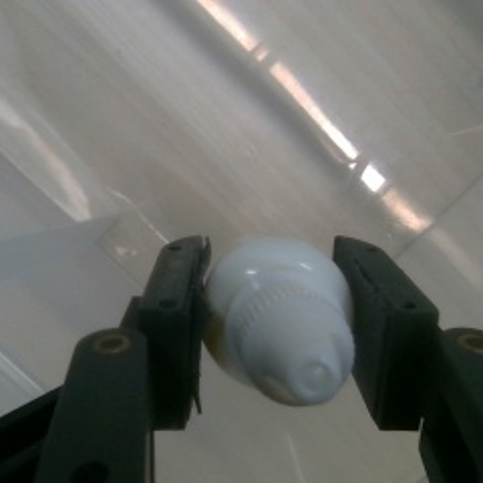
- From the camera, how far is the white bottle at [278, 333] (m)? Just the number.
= 0.071
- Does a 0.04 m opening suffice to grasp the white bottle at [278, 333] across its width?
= Yes.
